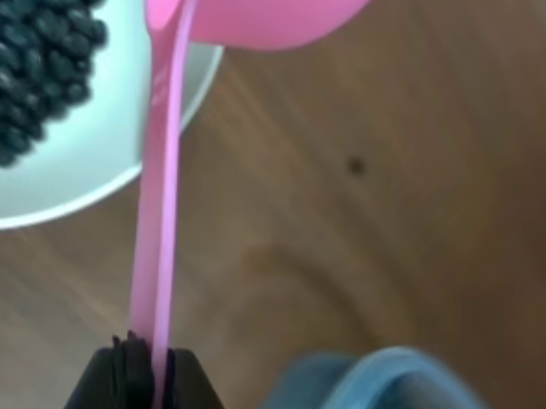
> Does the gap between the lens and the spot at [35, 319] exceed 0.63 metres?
no
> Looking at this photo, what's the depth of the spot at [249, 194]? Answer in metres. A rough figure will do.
0.34 metres from the camera.
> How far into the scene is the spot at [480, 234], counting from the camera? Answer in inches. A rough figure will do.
The depth is 18 inches.
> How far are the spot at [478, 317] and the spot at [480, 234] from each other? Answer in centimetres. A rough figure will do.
I get 6 centimetres.
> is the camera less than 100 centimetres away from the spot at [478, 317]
yes
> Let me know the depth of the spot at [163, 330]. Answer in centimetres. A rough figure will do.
9 centimetres or so.
